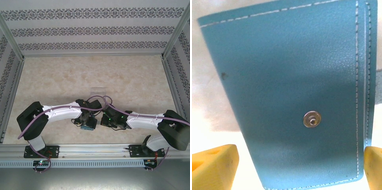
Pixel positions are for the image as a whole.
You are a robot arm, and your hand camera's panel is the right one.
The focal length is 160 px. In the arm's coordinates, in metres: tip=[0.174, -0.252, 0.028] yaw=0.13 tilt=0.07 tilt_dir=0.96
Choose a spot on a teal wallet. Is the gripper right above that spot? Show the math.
Teal wallet: at (294, 79)
Spot straight below the gripper: (300, 153)
Offset right in the image ≈ -0.003 m
Offset up in the image ≈ 0.048 m
Image right, in the arm's axes = (cos(yaw), sin(yaw)) = (cos(0.13), sin(0.13)) = (0.992, 0.130)
Image up, in the arm's axes = (-sin(yaw), cos(yaw)) = (-0.130, 0.992)
Move = offset right * image right + offset up * image up = -0.003 * (0.992, 0.130) + 0.048 * (-0.130, 0.992) = (-0.009, 0.047) m
Goal = tip + move = (0.174, -0.252) + (-0.009, 0.047) = (0.165, -0.205) m
Length of the move = sqrt((-0.009)^2 + 0.047^2) = 0.048 m
Lined up (within 0.02 m)? 0.048 >= 0.02, so no
